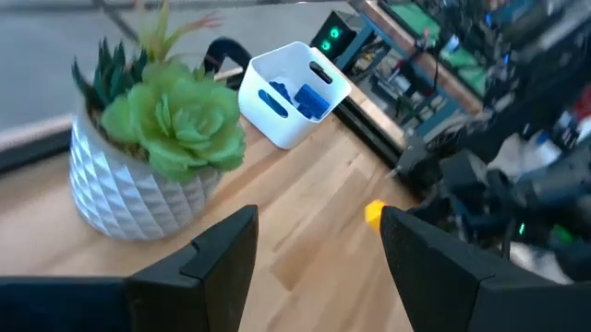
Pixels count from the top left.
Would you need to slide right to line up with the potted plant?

No.

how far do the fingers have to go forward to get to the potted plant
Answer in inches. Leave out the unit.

4.1

